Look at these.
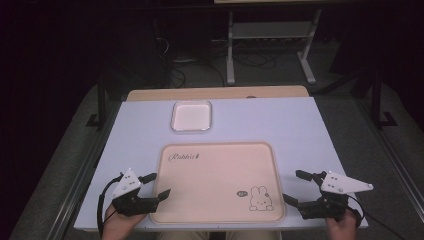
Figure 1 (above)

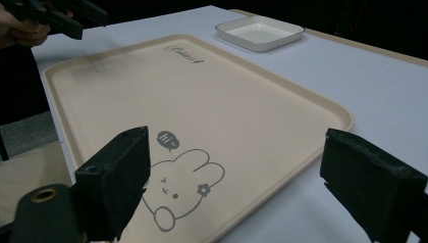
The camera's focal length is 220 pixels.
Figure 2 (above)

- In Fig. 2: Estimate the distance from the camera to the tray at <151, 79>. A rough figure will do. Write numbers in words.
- Thirty-three centimetres
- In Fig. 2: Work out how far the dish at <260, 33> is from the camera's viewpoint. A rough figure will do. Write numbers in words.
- Forty-nine centimetres
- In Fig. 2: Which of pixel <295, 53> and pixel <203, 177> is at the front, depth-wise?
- Pixel <203, 177>
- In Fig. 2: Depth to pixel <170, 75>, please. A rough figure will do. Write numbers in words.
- Thirty-four centimetres
